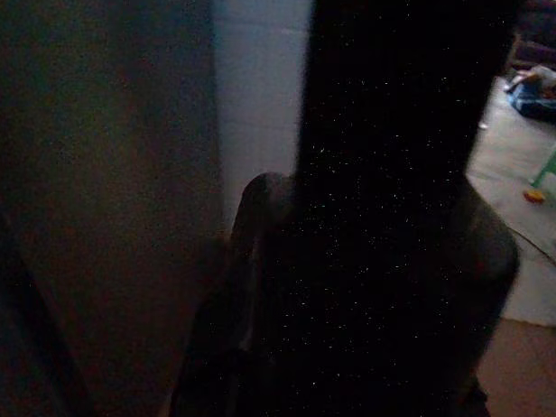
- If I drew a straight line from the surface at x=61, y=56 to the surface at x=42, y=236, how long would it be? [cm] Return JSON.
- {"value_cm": 17.9}
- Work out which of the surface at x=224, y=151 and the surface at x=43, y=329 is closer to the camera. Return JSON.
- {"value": "surface at x=43, y=329"}
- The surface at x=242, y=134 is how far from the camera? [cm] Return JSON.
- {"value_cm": 93.5}
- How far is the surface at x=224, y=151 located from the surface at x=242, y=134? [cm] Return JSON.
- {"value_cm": 7.4}
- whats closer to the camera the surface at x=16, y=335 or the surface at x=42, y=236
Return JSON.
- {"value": "surface at x=42, y=236"}
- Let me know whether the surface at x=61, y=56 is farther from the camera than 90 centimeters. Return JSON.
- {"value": false}
